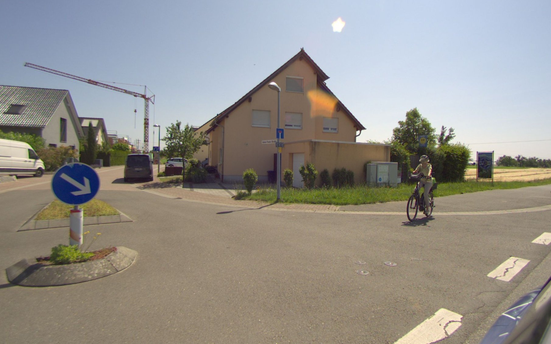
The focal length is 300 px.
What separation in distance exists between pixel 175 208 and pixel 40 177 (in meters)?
19.0

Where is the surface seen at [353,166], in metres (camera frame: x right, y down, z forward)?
(4.53, -0.32, 17.57)

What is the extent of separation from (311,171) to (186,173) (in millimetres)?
10720

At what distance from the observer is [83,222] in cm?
730

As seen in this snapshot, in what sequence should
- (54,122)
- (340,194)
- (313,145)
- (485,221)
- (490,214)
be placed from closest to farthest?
(485,221) → (490,214) → (340,194) → (313,145) → (54,122)

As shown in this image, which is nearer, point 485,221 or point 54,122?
point 485,221

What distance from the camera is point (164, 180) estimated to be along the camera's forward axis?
73.8 feet

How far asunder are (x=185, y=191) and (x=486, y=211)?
45.7 ft

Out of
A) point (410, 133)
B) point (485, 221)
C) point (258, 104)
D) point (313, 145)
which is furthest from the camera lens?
point (410, 133)

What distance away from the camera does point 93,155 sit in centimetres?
3884

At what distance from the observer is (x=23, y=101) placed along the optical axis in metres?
30.7

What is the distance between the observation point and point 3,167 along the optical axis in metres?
19.1

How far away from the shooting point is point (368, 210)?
34.1ft

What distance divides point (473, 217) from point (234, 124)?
1638cm

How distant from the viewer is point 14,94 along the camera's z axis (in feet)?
103

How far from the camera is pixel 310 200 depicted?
12.2m

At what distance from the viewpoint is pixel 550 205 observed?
38.9 feet

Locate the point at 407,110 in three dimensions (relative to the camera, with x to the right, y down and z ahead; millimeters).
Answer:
(10472, -4674, 24068)

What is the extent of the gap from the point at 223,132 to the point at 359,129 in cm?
1229

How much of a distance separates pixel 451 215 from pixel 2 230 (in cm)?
1164

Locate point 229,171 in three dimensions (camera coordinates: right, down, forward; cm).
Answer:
(-341, -4, 2206)

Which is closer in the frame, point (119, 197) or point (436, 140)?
point (119, 197)

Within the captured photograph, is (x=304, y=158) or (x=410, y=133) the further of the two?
(x=410, y=133)
